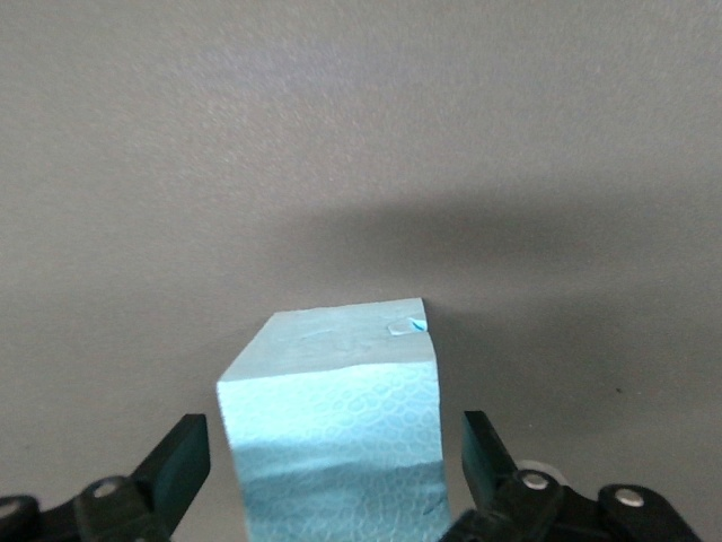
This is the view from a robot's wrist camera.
Check: the point at (318, 245) nearer than 100 mm to camera?
Answer:
no
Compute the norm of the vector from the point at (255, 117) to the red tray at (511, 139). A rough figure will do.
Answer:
I don't see the red tray anywhere in the frame.
In this picture, how far from the camera is the point at (226, 507)? A rough figure will do.
Answer:
roughly 187 mm
